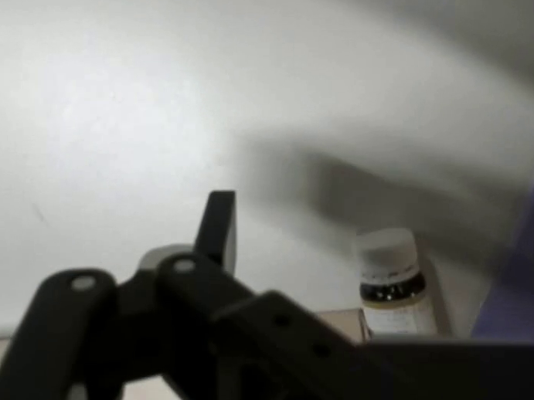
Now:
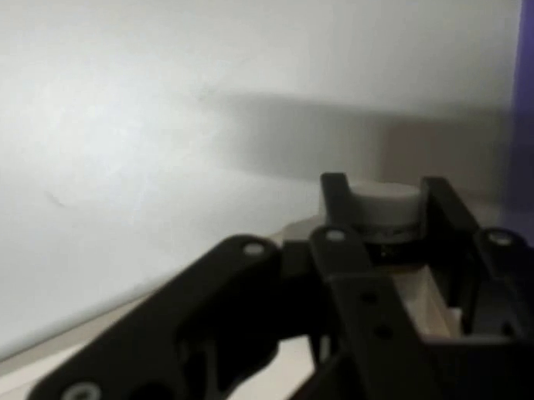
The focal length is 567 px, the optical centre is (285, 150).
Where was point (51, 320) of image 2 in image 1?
out of view
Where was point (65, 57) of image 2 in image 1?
[95, 82]
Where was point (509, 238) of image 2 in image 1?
on the gripper
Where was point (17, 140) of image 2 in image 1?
[23, 143]
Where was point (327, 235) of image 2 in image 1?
on the gripper
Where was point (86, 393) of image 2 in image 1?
on the gripper
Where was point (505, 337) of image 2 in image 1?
on the gripper
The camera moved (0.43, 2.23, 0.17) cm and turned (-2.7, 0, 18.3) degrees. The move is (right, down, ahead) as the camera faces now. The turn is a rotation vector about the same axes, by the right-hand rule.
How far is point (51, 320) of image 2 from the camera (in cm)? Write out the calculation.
In image 1: out of view, so can't triangulate
Estimated depth ≈ 22.9 cm
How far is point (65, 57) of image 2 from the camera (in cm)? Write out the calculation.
In image 1: (95, 82)
Lens distortion: small
With the camera's turn undone = (95, 82) rotated by (2.7, 0, -18.3) degrees = (78, 119)
Shift in y = 119 − 57 = 62 px
Pixels from centre = 119 − 150 = -31 px
Depth = (focal length × move down − pixels from centre × move ahead) / shift = (567 × 2.23 − (-31) × 0.17) / 62 = (1264.41 − (-5.27)) / 62 = 1269.68 / 62 = 20.5 cm
